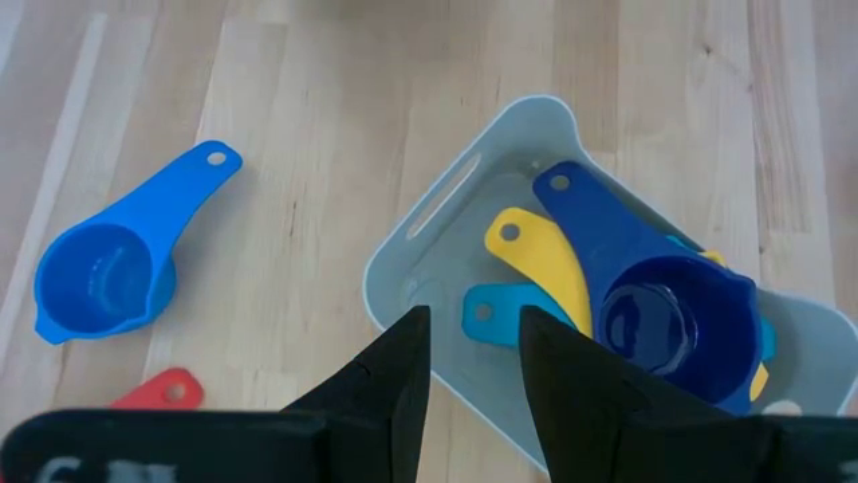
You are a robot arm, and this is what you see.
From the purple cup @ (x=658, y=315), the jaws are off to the left as seen in the photo.
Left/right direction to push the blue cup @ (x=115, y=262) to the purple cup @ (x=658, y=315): right.
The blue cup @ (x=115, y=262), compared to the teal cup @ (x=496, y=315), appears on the left side in the image.
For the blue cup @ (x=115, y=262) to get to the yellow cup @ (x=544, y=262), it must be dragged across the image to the right.
